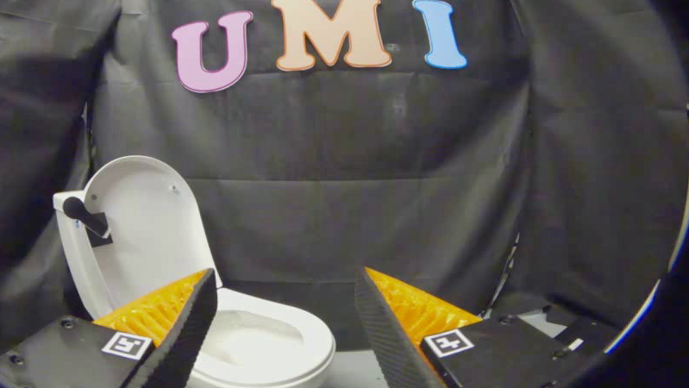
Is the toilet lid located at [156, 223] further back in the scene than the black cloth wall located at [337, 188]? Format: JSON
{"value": false}

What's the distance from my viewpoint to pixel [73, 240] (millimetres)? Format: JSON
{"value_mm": 331}

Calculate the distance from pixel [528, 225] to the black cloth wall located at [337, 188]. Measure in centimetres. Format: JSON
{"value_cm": 71.4}

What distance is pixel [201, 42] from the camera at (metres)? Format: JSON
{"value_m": 0.695}

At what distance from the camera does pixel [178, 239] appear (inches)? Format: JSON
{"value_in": 23.5}

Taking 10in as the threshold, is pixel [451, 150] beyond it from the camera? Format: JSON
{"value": true}

